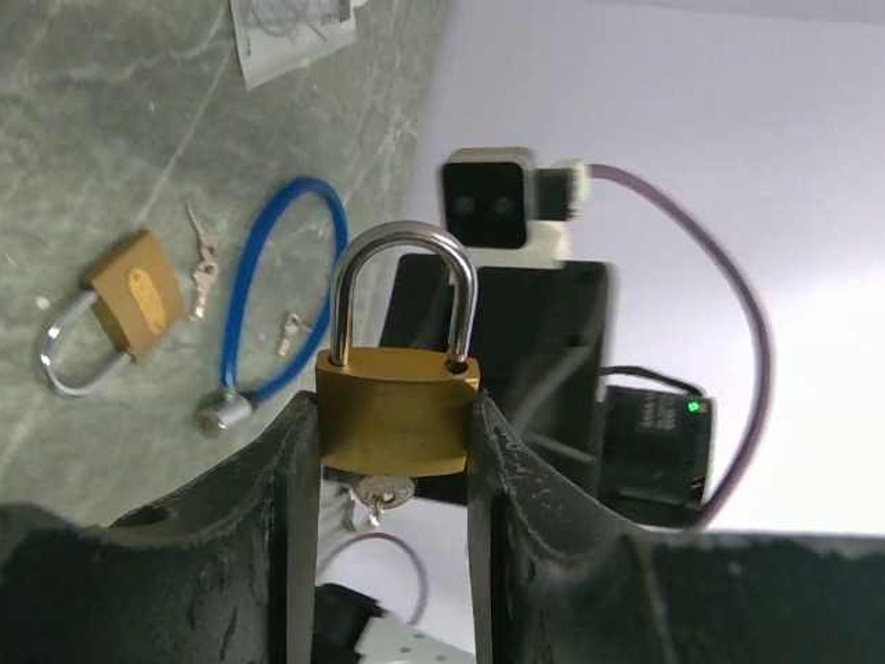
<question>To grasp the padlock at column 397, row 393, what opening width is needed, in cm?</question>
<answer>3.2</answer>
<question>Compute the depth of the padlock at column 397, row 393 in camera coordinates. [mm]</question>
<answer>133</answer>
